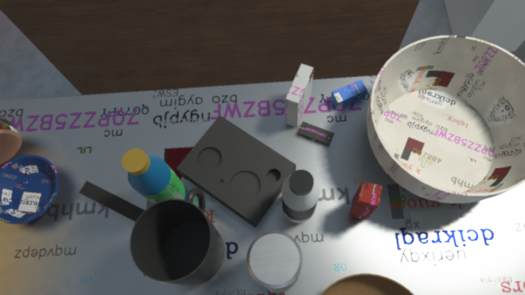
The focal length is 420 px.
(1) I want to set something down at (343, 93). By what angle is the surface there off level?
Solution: 0 degrees.
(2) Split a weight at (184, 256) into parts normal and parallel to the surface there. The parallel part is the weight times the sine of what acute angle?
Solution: 0 degrees.
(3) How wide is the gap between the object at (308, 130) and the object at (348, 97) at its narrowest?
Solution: 0.044 m.
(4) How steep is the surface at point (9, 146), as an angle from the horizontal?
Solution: 90 degrees.
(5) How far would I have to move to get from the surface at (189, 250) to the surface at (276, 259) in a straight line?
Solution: 0.178 m.
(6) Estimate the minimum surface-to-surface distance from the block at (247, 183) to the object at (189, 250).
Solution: 0.014 m.
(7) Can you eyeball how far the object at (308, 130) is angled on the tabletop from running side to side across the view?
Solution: 24 degrees.
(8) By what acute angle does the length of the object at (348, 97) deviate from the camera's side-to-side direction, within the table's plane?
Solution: 23 degrees.
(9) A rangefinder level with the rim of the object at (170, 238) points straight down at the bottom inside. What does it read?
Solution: 0.124 m.
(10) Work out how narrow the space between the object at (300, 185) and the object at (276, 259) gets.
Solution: 0.038 m.
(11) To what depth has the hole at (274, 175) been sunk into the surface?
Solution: 0.013 m.
